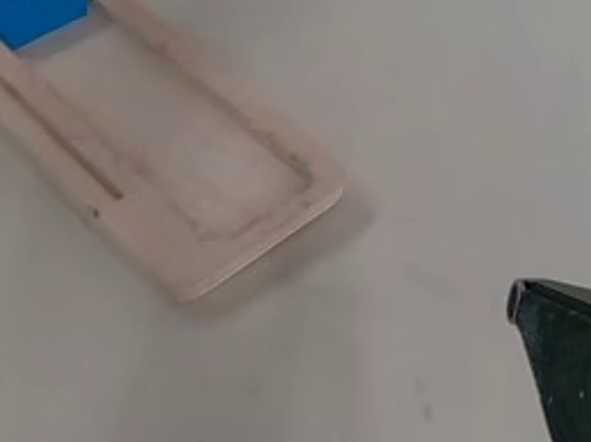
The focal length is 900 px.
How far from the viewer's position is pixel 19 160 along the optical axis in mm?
255

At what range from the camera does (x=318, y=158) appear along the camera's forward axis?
0.857 ft

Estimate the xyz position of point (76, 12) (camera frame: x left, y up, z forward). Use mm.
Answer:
(72, 68, 290)

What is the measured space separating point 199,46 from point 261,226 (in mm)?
76

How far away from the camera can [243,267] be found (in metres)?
0.237

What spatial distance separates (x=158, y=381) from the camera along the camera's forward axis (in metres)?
0.213

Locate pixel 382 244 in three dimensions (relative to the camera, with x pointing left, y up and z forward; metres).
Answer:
(-0.022, -0.006, 0.244)

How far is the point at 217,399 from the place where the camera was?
0.211 meters

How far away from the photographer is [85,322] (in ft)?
0.728

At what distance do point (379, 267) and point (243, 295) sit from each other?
0.036m

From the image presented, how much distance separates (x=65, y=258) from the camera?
23.4 cm

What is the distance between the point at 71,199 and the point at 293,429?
9.1 cm

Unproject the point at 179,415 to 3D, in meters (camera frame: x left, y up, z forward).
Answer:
(0.027, -0.045, 0.208)

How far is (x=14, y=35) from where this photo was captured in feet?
0.915

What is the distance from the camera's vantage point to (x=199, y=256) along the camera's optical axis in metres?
0.238
